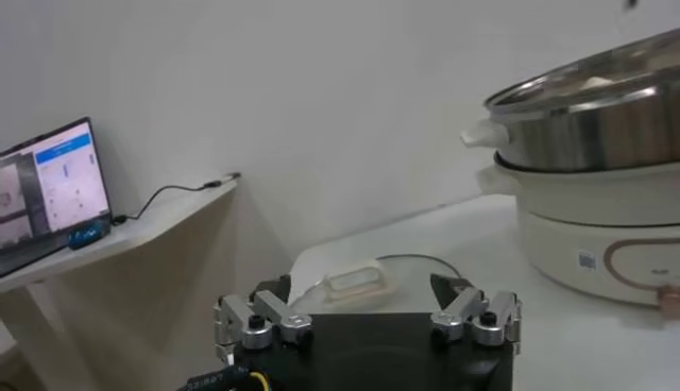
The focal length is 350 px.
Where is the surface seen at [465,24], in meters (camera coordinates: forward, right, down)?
(0.655, 0.232, -0.328)

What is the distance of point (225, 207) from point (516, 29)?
2.327ft

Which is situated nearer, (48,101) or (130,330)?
(48,101)

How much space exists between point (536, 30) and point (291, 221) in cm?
62.5

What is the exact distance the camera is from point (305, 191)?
2.576 feet

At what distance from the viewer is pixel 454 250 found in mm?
564

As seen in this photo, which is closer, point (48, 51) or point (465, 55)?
point (465, 55)

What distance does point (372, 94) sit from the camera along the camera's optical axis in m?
0.71

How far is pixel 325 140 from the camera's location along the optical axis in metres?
0.75

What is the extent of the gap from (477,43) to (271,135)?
45.2 centimetres

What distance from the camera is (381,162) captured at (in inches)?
29.42

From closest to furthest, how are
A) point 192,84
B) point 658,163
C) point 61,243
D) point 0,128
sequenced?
point 658,163 < point 61,243 < point 192,84 < point 0,128

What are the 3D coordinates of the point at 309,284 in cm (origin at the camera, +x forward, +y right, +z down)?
(63.4, -6.1, 15.5)

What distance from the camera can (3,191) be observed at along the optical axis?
824mm

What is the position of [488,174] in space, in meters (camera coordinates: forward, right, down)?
(0.417, 0.173, -0.029)

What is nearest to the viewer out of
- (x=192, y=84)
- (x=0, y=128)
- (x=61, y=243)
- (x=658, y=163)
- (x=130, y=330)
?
(x=658, y=163)

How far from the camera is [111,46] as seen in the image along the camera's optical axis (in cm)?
74.2

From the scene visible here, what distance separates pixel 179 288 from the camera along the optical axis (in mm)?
894

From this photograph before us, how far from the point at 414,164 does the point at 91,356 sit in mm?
1054

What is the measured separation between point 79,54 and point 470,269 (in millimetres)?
902

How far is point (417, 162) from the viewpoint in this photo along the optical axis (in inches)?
29.11

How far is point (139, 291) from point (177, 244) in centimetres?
18.9

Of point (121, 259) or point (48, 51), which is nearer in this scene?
point (48, 51)
